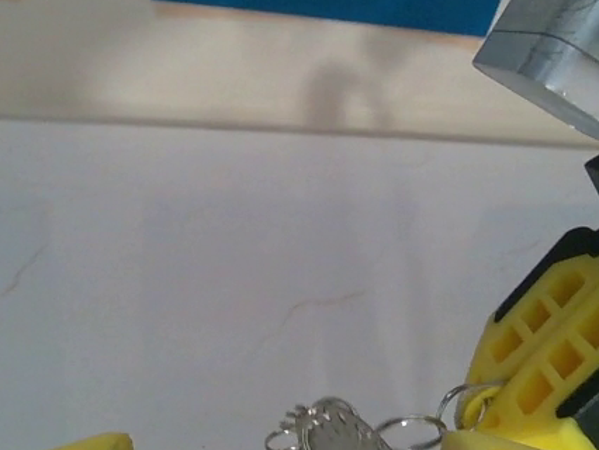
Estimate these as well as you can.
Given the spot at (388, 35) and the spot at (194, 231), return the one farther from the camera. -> spot at (388, 35)
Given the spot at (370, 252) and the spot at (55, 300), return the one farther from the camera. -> spot at (370, 252)
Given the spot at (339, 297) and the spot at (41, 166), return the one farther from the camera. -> spot at (41, 166)
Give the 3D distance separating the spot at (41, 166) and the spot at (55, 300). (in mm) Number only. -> 188
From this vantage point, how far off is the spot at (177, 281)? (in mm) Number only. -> 436
